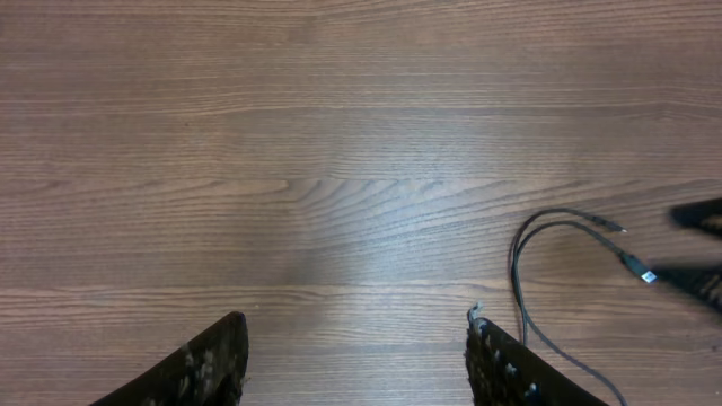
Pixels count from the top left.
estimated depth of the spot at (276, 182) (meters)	0.44
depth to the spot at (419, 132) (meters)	0.45
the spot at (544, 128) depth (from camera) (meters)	0.46
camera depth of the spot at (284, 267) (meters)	0.43
